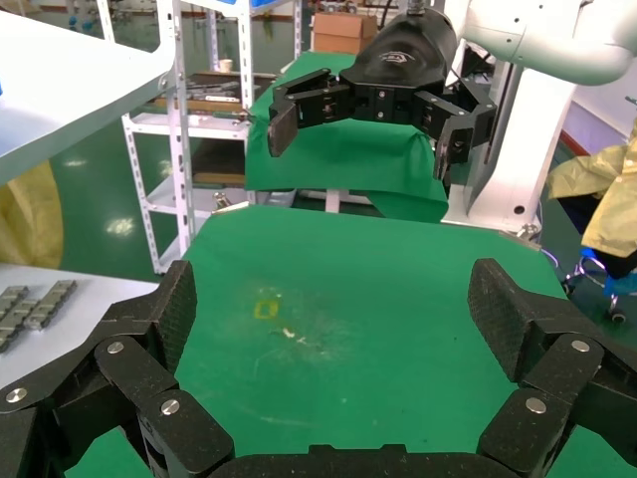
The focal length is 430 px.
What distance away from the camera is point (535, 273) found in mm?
714

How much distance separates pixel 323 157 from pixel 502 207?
0.99 meters

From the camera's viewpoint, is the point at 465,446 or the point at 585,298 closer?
the point at 465,446

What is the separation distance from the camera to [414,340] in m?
0.57

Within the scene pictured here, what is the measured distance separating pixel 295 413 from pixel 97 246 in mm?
1861

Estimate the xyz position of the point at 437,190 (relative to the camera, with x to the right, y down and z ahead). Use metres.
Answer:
(0.371, -0.151, 1.374)

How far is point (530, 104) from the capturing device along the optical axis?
5.702ft

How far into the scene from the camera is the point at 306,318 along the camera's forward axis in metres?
0.59

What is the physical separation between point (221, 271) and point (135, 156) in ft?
3.87

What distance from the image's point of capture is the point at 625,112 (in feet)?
9.53

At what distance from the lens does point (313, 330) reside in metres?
0.57

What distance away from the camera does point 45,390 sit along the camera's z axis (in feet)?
0.30

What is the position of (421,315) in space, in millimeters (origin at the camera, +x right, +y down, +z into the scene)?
(143, 107, 611)

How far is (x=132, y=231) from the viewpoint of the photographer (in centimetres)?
213.2

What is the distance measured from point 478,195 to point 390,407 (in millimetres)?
1677

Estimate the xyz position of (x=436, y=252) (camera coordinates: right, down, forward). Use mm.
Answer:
(200, 23, 747)

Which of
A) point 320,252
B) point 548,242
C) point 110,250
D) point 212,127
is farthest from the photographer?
point 548,242

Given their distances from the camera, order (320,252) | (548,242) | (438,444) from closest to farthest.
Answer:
(438,444) < (320,252) < (548,242)

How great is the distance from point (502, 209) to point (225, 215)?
1.54m

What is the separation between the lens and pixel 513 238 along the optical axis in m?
0.80

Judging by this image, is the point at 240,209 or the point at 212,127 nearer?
the point at 240,209

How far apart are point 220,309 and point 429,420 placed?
298 millimetres

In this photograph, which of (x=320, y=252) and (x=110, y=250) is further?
(x=110, y=250)
